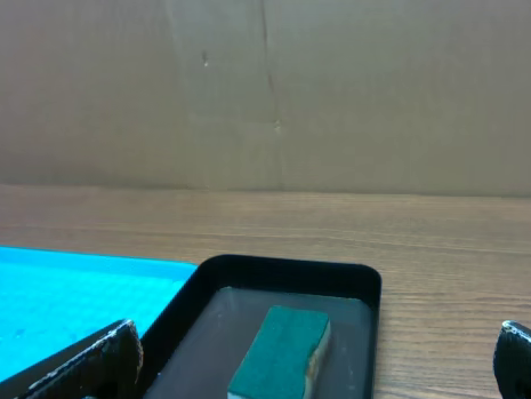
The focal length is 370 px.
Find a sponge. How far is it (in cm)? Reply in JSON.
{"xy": [274, 378], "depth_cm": 26.5}
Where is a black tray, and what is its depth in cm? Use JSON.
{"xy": [198, 337], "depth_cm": 34.6}
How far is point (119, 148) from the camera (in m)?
0.69
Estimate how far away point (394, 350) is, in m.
0.33
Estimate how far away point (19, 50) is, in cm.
63.8
